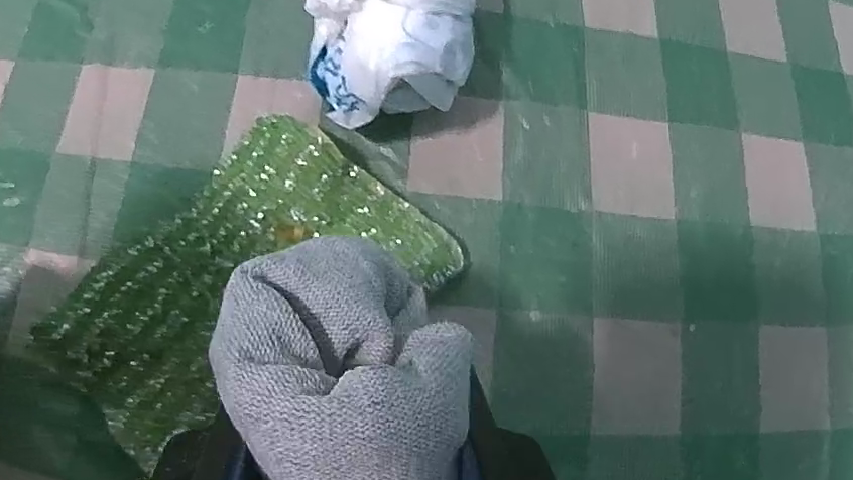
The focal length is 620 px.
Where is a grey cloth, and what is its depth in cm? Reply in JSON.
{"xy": [342, 390], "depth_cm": 8.3}
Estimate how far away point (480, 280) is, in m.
0.181
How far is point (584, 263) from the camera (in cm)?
18.1
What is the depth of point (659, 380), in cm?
16.7
